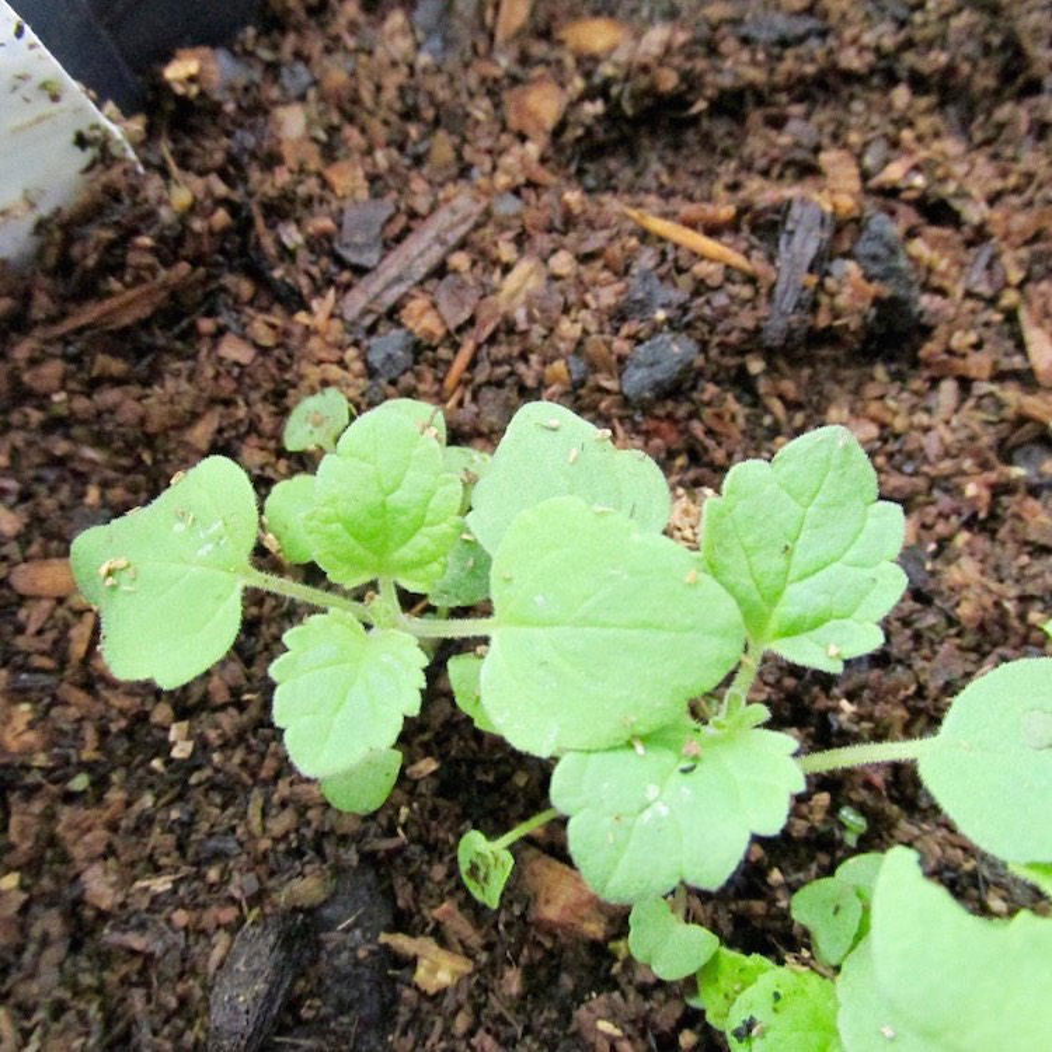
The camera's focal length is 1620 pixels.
Query: How much distance lies between the charcoal piece at column 797, row 272 and the dry leaf fragment at column 690, row 240, point to point? (in centimeters) Format: JSON
Result: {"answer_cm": 0.8}
Query: closer to camera: the light green foliage at column 598, row 629 or the wood chip at column 122, row 305? Format: JSON
Result: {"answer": "light green foliage"}
Query: What distance is the plant stem at column 863, row 755 from the camera at? (in centimeters) Format: JSON
Result: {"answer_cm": 9.2}
